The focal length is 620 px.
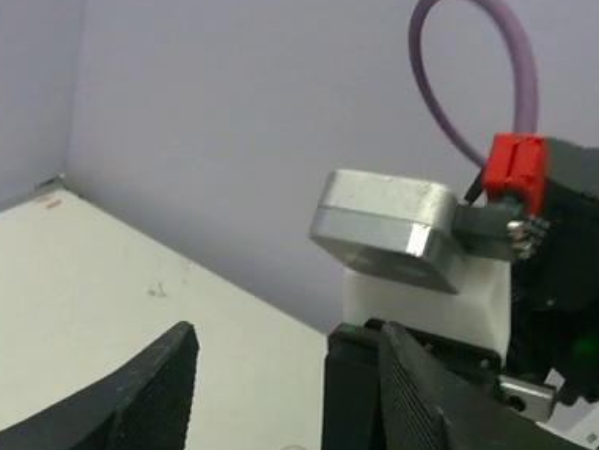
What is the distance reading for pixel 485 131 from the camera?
71.9 centimetres

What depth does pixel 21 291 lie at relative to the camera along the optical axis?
2.437 feet

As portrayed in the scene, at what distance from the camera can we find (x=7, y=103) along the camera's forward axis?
844mm

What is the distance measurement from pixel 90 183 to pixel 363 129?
0.479 m

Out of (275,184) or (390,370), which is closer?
(390,370)

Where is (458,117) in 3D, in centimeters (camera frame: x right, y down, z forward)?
(18.7, -12.6, 72.7)

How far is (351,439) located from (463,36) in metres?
0.595

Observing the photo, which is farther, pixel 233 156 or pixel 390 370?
pixel 233 156

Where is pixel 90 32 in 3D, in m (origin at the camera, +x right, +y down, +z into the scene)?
(-0.303, -0.278, 0.911)

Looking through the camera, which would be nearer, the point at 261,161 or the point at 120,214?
the point at 261,161

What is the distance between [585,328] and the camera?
0.934 ft

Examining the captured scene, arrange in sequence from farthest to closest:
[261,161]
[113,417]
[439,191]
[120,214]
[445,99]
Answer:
1. [120,214]
2. [261,161]
3. [445,99]
4. [439,191]
5. [113,417]

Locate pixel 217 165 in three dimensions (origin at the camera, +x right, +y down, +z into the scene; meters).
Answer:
(-0.117, -0.083, 0.890)

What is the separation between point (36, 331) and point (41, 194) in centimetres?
32.7

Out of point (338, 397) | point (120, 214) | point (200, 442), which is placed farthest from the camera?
point (120, 214)

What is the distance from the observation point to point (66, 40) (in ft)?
2.935

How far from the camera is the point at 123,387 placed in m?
0.103

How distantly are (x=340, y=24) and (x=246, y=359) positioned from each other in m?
0.425

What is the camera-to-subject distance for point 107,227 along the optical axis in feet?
3.002

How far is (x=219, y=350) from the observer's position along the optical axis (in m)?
0.761

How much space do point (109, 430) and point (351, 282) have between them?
5.13 inches

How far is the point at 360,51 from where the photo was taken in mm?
752

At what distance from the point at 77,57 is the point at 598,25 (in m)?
0.703
